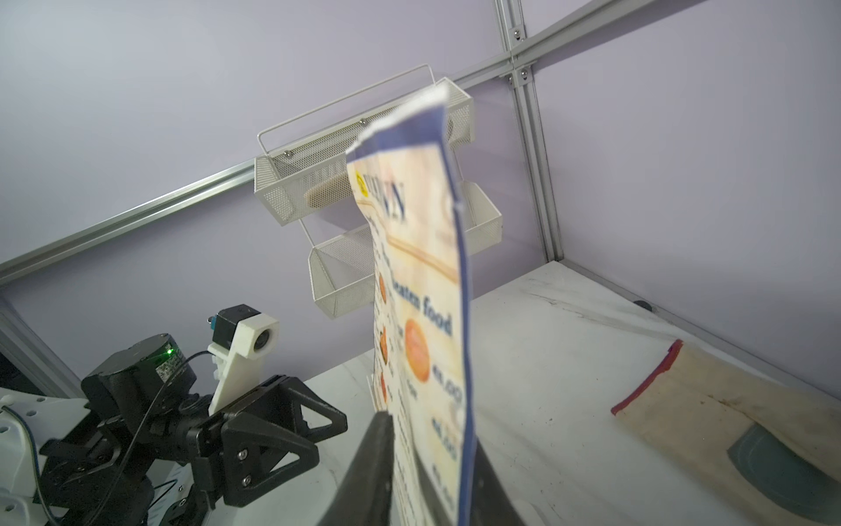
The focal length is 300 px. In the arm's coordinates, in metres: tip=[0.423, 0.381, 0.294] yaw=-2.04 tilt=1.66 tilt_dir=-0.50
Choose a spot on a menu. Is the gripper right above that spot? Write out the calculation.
Menu: pixel (407, 196)
Where the gripper would land: below the image
Offset right in the image ≈ 0.019 m
Offset up in the image ≈ -0.007 m (as if seen from straight overhead; perspective puts the point's pixel above the landing spot)
Image right, in the arm's axes = (cos(yaw), sin(yaw)) = (cos(-2.04), sin(-2.04)) = (-0.452, -0.892)
Image up, in the arm's axes = (-sin(yaw), cos(yaw)) = (0.892, -0.452)
Move = offset right · image right + offset up · image up = 0.019 · (-0.452, -0.892) + (-0.007) · (0.892, -0.452) = (-0.015, -0.014) m
New position = tip + move = (0.423, 0.381) + (-0.015, -0.014) = (0.408, 0.367) m
Length of the move = √((-0.015)² + (-0.014)²) = 0.021 m
Lined up (within 0.02 m)? 0.021 ≥ 0.02, so no
